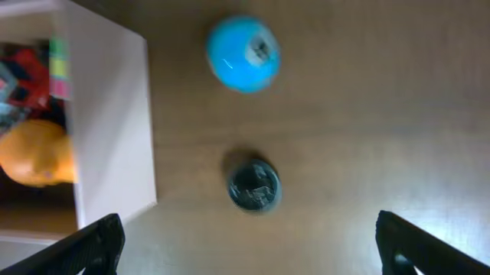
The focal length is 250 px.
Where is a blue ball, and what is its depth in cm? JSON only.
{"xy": [242, 46], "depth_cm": 19.4}
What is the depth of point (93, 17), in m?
0.202
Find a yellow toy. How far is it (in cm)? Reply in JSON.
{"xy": [36, 150], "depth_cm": 24.0}
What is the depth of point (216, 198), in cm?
27.4
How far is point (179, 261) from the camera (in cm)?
29.2
